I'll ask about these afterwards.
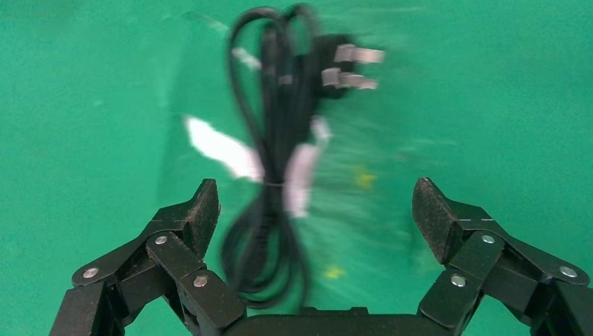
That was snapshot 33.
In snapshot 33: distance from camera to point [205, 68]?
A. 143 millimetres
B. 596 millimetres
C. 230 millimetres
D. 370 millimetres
C
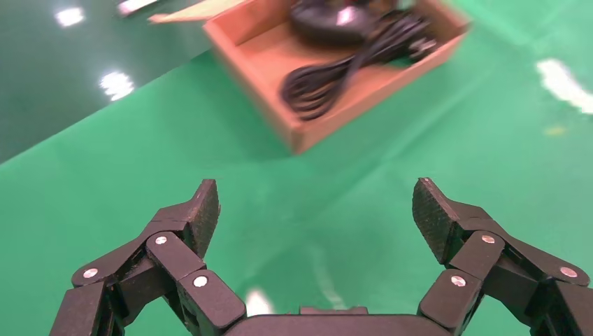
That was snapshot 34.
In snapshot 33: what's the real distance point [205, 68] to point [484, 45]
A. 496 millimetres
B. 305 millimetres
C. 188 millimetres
C
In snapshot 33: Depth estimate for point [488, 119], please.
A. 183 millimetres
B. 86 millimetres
A
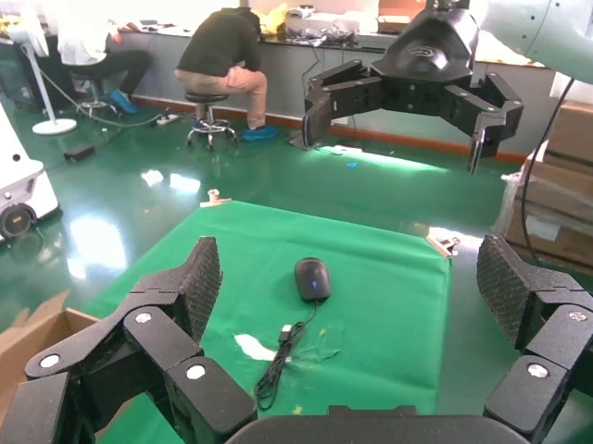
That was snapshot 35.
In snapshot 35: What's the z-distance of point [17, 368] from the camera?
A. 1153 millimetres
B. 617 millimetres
B
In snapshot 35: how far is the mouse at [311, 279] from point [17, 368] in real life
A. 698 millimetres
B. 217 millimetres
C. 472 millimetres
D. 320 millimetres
C
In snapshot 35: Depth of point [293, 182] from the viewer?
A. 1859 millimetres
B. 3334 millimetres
B
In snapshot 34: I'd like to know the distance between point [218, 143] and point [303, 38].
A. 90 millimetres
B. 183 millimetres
B
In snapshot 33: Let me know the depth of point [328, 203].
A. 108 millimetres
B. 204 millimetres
B
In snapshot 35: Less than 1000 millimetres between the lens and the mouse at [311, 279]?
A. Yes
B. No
A
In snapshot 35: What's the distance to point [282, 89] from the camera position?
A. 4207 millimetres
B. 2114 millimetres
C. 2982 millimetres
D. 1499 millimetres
A
